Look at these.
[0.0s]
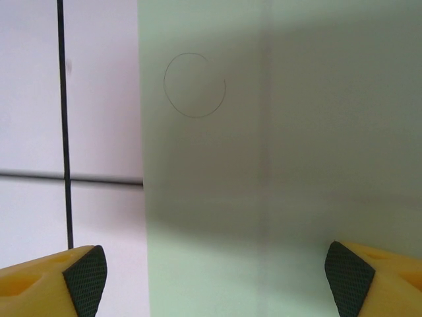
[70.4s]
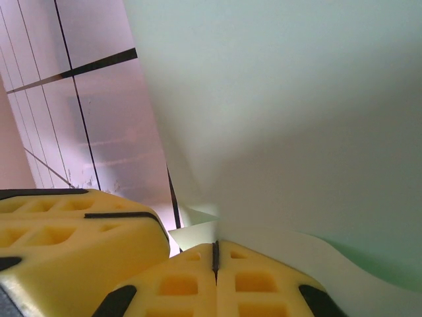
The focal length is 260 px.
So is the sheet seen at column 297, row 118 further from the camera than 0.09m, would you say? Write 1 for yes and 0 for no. 0
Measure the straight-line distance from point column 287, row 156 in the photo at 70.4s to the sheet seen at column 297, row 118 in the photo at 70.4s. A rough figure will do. ~0.01m
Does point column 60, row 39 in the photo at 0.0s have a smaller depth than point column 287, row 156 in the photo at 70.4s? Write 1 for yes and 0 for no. 0
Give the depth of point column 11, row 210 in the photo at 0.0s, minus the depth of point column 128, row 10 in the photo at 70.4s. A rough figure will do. 0.05m
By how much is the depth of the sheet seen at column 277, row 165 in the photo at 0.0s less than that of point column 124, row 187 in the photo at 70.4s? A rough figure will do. 0.05m
